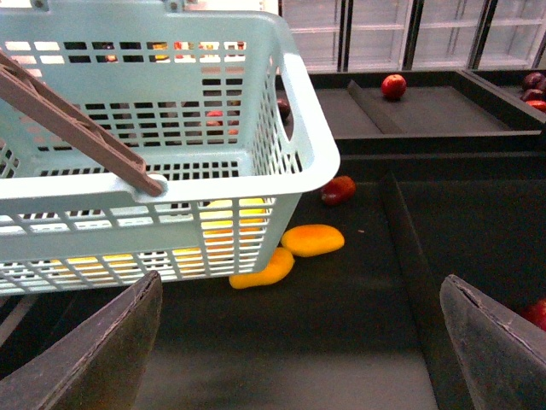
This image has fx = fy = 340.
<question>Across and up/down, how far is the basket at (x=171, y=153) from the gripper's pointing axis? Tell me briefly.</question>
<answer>Shift 15.5 cm to the left and 10.5 cm down.</answer>
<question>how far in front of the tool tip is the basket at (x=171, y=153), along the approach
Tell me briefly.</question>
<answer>Still 38.6 cm.</answer>
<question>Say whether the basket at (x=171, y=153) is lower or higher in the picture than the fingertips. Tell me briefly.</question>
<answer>The basket at (x=171, y=153) is higher in the picture.</answer>
